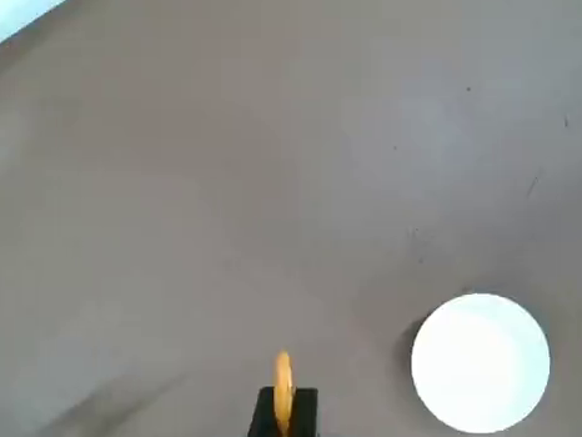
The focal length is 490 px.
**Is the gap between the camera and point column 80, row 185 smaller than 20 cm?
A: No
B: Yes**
A

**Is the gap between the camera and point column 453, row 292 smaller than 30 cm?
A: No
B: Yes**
A

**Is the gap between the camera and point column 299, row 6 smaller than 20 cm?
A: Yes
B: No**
B

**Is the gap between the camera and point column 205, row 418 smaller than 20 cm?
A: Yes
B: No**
B

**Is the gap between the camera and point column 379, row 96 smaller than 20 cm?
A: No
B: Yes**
A

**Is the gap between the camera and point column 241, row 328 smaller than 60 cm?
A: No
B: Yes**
B

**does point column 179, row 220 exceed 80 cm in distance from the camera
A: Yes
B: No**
B

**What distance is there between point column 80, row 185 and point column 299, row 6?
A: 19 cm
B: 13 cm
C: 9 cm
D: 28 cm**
D

